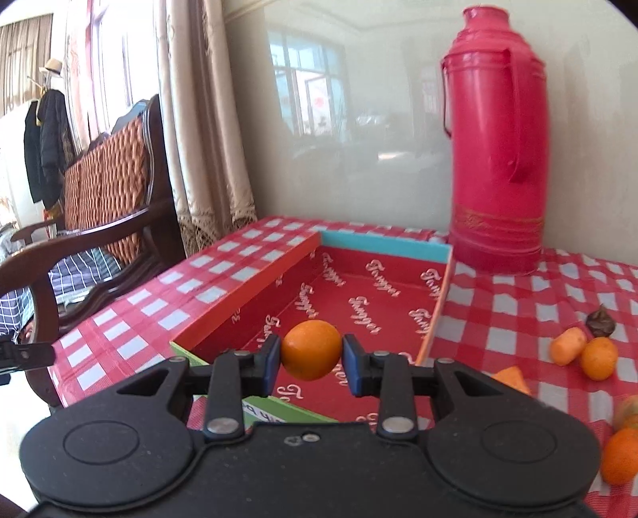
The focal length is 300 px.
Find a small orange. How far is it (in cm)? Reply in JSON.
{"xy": [311, 348], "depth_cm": 11.8}
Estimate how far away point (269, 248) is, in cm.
48.4
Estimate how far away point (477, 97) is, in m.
0.259
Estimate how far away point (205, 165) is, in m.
0.610
